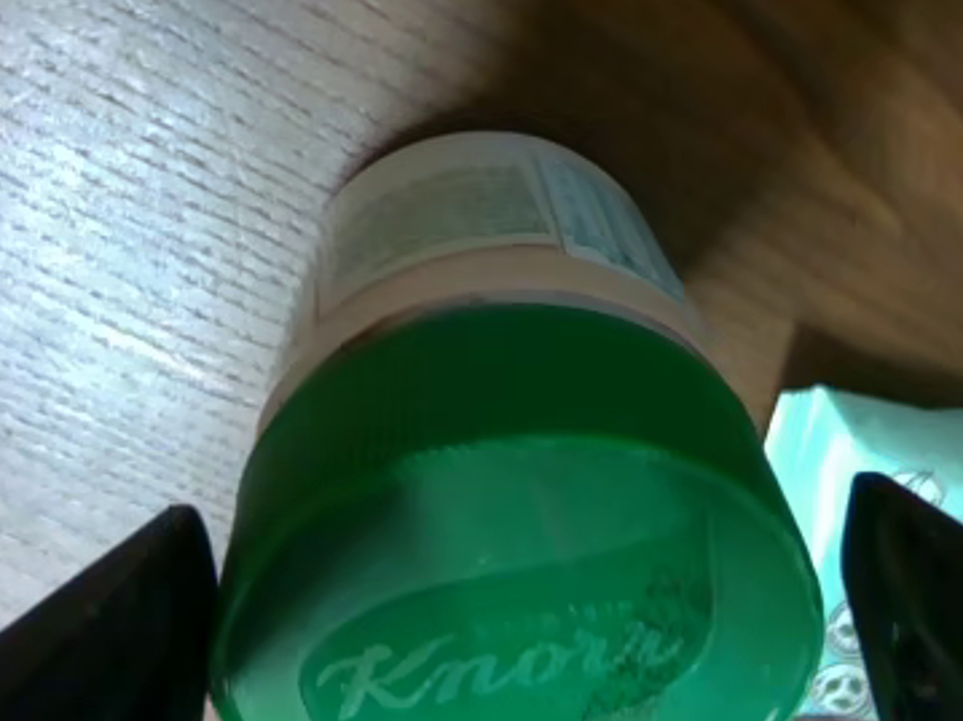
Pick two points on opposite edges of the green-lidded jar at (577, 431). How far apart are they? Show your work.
True size ≈ 5.3 cm
Edge pixels: (264, 431), (752, 431)
Size in the image = 752 − 264 = 488 px
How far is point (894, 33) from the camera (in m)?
0.15
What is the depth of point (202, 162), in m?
0.15
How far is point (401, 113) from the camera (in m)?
0.15
